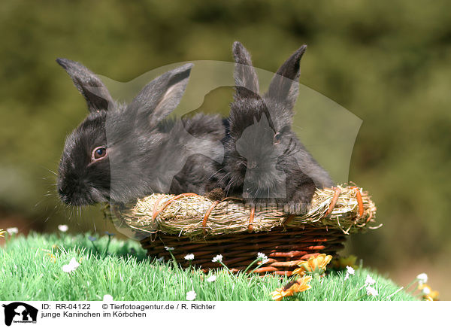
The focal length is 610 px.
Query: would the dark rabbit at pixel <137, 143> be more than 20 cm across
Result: Nope.
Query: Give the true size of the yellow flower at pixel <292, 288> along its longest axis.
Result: The estimated length of the yellow flower at pixel <292, 288> is 3.8 cm.
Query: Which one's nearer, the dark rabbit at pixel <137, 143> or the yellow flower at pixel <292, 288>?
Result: The dark rabbit at pixel <137, 143> and the yellow flower at pixel <292, 288> differ in depth, and the closer of them is the yellow flower.
